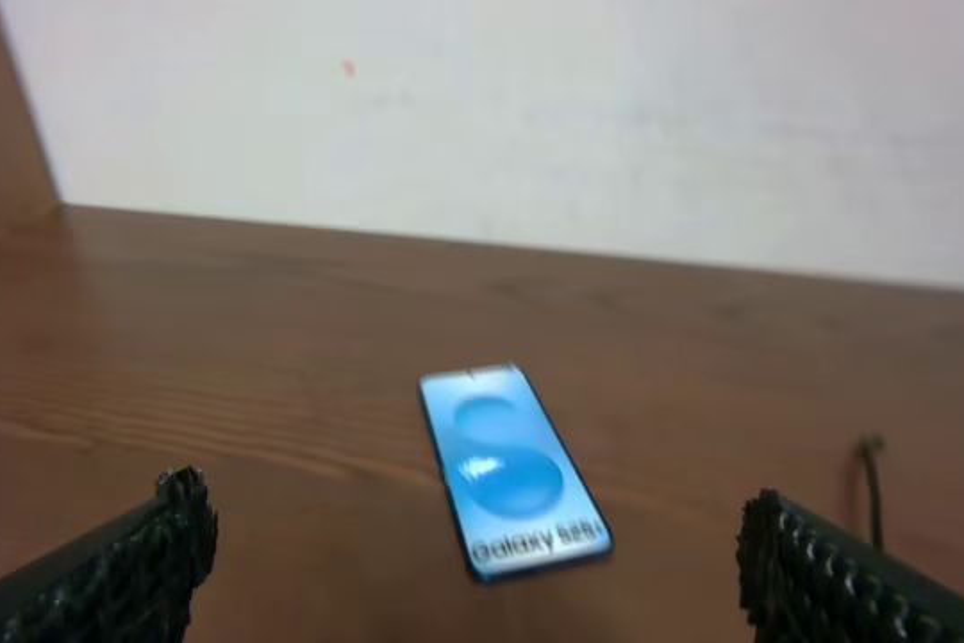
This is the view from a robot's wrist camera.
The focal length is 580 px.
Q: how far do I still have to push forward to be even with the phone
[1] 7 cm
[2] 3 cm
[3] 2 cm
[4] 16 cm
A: [4]
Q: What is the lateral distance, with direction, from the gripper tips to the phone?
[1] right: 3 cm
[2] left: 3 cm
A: [1]
